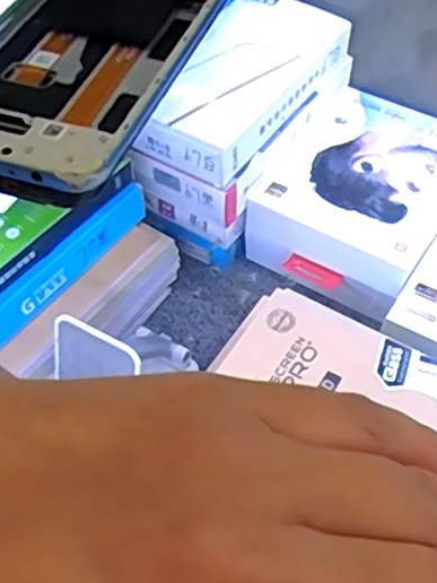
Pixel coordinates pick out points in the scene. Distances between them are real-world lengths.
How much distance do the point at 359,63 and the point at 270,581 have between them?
57.8 centimetres

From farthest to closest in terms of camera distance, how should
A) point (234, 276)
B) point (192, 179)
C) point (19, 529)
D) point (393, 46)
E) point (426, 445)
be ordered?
point (393, 46), point (234, 276), point (192, 179), point (426, 445), point (19, 529)

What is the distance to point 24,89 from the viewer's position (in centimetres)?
24.0

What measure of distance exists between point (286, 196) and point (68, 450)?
43.4cm

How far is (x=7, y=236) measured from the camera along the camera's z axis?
0.430m

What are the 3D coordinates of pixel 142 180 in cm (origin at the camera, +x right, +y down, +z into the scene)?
(-5.8, -8.5, 50.5)

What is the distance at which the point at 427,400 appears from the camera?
0.382 meters

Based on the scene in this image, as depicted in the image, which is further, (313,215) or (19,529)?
(313,215)

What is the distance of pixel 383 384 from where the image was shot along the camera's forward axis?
0.389 meters

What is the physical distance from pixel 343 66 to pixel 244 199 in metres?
0.158

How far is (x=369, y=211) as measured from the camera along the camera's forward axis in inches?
19.40

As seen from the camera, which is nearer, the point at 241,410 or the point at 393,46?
the point at 241,410

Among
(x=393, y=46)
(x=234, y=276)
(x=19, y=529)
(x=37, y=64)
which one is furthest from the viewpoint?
(x=393, y=46)

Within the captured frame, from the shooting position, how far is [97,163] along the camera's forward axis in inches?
7.79

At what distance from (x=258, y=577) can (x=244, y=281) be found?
1.566 ft

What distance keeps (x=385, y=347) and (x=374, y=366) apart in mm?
17

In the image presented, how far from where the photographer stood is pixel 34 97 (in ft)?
0.778

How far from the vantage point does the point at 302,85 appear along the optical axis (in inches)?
20.36

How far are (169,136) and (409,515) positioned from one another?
1.312 feet

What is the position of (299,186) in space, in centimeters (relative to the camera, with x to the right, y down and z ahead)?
(6.4, -8.1, 51.4)

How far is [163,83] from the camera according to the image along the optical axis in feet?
0.757

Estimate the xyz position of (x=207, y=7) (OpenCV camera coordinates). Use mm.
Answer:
(-4, -109, 260)

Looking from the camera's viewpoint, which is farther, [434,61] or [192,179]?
[434,61]
